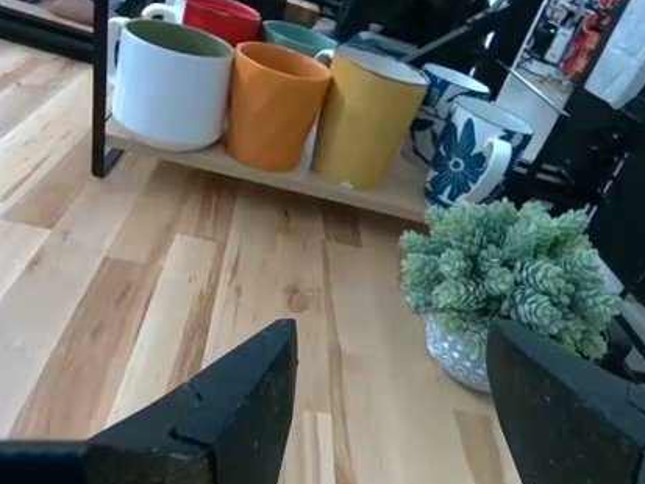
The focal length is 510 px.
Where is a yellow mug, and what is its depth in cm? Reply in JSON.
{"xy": [375, 94], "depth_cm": 44.6}
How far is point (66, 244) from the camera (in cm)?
38.7
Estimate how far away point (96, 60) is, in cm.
41.3
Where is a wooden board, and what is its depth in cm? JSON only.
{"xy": [397, 199], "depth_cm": 52.8}
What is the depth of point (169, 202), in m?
0.476
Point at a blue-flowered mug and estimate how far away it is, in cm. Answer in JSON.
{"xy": [486, 135], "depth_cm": 47.2}
